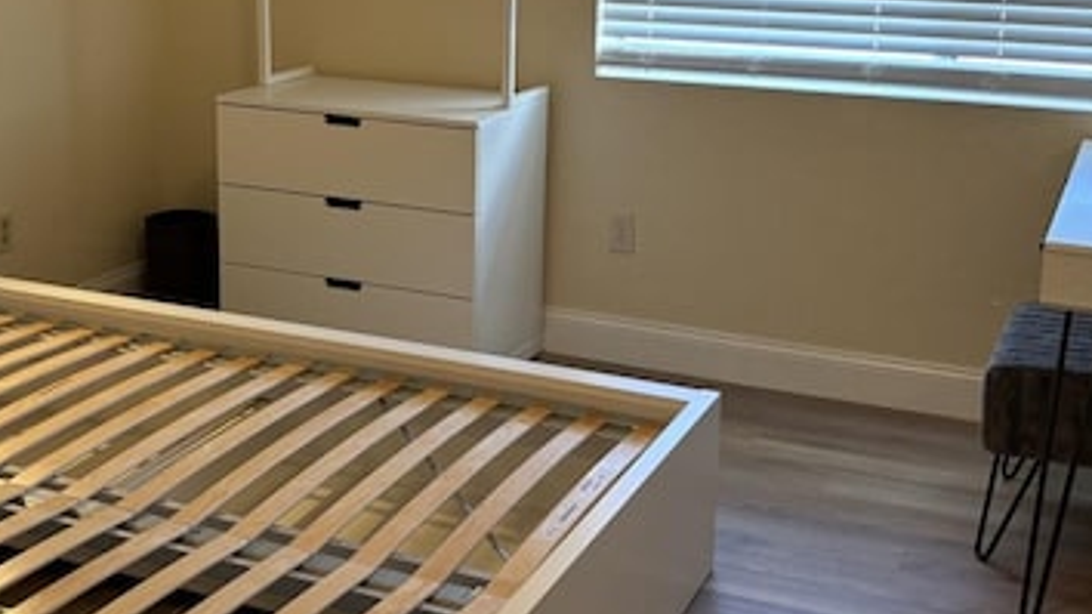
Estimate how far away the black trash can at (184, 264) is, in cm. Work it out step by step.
Edge pixels: (179, 208), (179, 304)
Real size ≈ 27.5 cm
Apparent size = 304 − 208 = 96 px
Focal length ≈ 1390 px
Distance from the camera = focal length × real size ÷ apparent size = 1390 × 27.5 ÷ 96 = 398.2 cm
